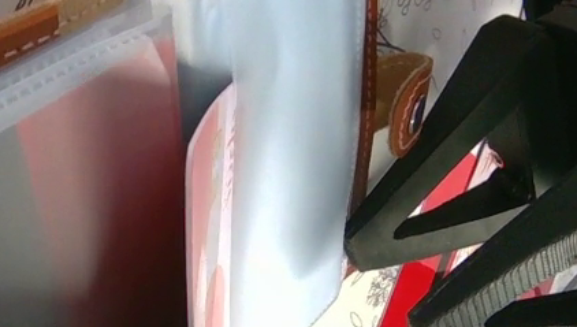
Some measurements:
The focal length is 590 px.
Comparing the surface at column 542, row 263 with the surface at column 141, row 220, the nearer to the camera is the surface at column 141, row 220.
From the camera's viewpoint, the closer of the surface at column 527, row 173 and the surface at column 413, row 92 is the surface at column 413, row 92.
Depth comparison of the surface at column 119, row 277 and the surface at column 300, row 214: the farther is the surface at column 300, row 214.
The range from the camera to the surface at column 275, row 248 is 0.146 meters.
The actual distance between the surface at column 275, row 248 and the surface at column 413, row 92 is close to 0.056 meters.
